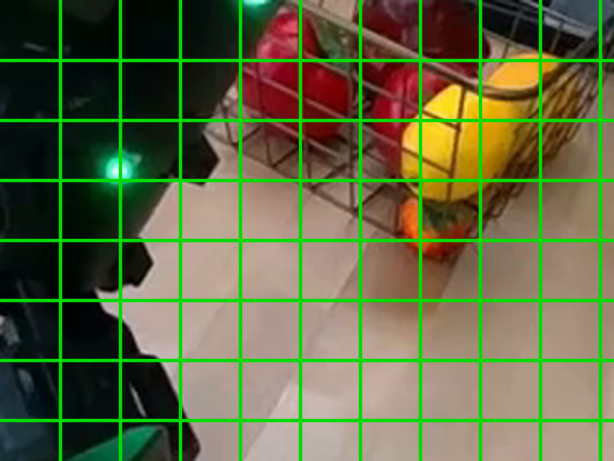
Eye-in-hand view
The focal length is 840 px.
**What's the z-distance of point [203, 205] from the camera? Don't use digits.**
Eighteen inches.

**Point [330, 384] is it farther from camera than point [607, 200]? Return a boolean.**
False

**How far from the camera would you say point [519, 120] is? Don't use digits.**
Fifteen inches.

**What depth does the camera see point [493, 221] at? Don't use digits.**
Eighteen inches.

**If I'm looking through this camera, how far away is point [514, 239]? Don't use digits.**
Eighteen inches.

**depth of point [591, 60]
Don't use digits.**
Seventeen inches.

